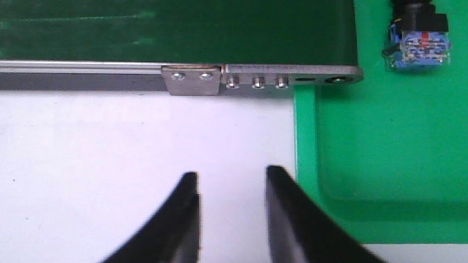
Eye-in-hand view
If this image were rotated a full 360 degrees, on which side of the button @ (x=414, y=17) would the metal bracket be, right or left?
A) left
B) right

A)

Where would the button @ (x=414, y=17) land, bottom or top, once the image is given a quarter-turn clockwise?
A) top
B) bottom

B)

If you scatter-plot the objects' pixel coordinates on matplotlib's default y-up axes without inverting them, which of the metal bracket or the button @ (x=414, y=17) is plotted lower?
A) the metal bracket
B) the button

B)

